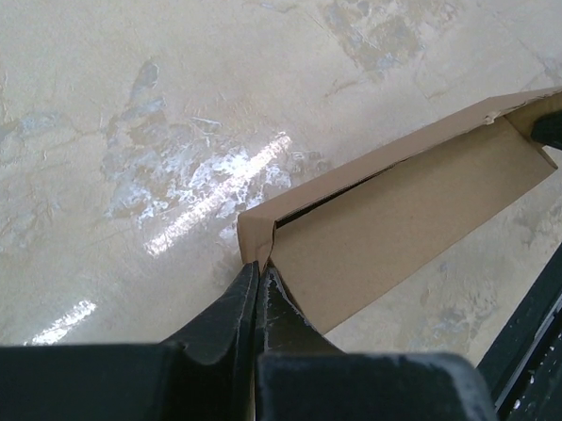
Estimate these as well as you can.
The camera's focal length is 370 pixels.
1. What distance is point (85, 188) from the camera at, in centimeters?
23.7 cm
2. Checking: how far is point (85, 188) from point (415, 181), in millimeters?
203 mm
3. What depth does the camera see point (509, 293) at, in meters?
0.303 m
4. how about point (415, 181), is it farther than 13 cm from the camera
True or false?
true
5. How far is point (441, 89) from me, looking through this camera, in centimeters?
32.6 cm
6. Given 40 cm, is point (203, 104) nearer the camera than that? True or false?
true
